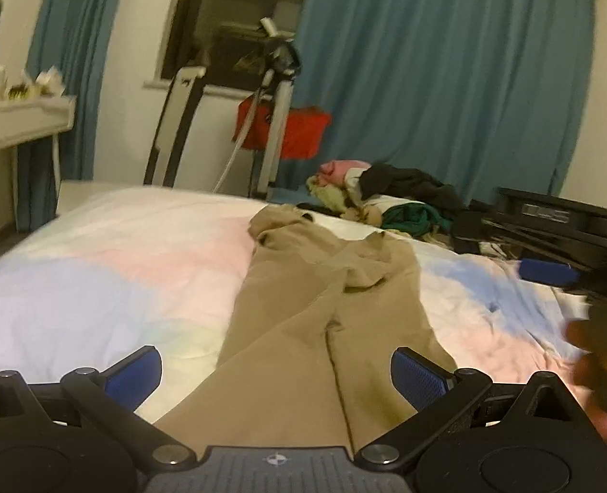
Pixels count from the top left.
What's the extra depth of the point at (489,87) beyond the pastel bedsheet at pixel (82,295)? 1.11 meters behind.
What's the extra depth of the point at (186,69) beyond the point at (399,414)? 0.94 meters behind.
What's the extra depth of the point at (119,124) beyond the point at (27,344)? 1.47 meters behind.
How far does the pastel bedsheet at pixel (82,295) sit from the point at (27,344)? Roughly 0.10 meters.
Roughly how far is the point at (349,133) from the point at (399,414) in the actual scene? Around 1.49 meters.
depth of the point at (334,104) I'd say 1.59 meters.
